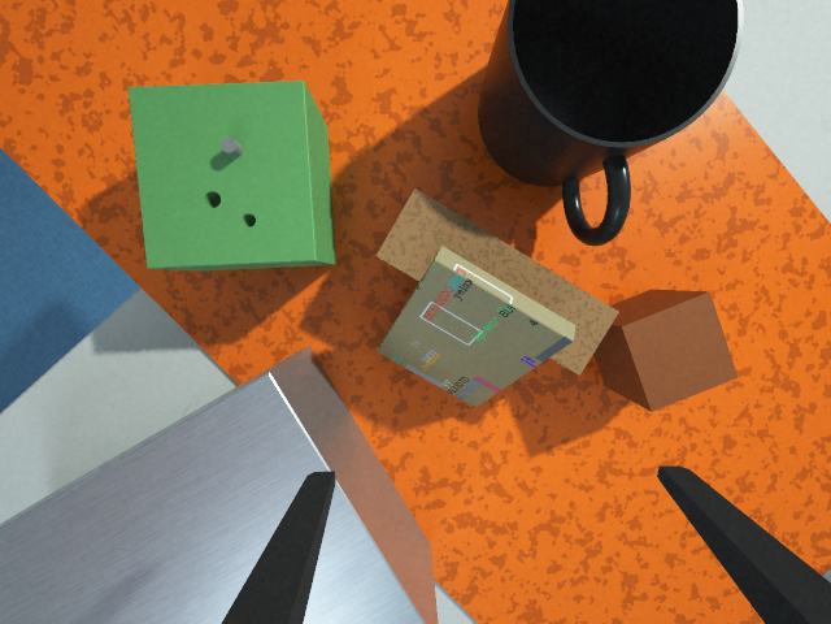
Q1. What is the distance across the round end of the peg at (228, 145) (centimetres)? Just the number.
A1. 0.7

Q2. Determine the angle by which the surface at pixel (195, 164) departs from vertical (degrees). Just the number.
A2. 90

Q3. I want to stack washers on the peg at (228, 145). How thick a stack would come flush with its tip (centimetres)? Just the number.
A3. 0.7

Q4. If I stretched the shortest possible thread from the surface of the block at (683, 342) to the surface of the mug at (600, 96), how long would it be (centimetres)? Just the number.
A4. 4.5

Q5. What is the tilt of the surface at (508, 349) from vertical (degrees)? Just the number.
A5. 42

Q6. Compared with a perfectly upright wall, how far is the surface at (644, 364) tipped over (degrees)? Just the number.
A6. 90

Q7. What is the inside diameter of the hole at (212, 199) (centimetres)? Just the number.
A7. 0.8

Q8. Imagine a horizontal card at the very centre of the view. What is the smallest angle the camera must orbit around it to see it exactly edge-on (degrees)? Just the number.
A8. 85

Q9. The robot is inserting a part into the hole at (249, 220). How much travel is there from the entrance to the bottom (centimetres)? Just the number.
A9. 0.8

